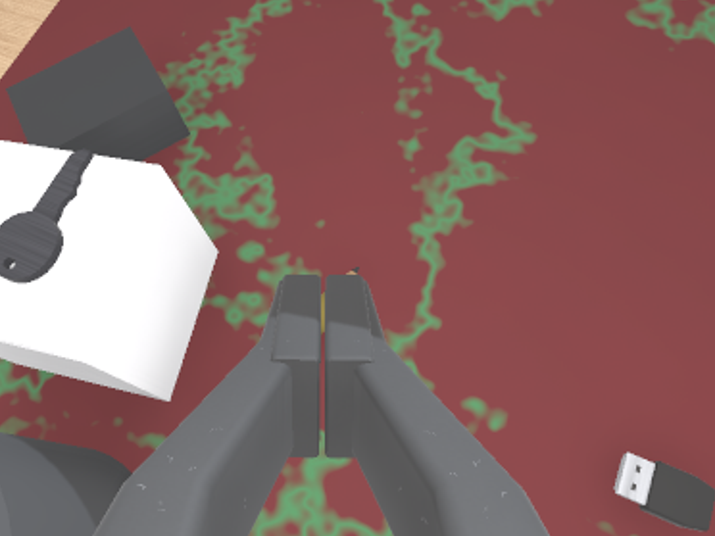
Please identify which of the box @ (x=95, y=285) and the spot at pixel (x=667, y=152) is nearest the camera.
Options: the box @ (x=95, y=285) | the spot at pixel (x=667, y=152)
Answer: the box @ (x=95, y=285)
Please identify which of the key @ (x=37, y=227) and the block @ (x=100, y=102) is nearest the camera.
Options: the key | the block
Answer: the key
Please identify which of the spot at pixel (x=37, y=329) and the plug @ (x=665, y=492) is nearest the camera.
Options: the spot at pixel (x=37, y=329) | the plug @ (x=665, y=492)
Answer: the spot at pixel (x=37, y=329)
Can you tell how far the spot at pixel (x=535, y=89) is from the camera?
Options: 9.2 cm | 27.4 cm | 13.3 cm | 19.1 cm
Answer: 27.4 cm
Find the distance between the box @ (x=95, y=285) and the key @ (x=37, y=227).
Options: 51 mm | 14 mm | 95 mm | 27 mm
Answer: 27 mm
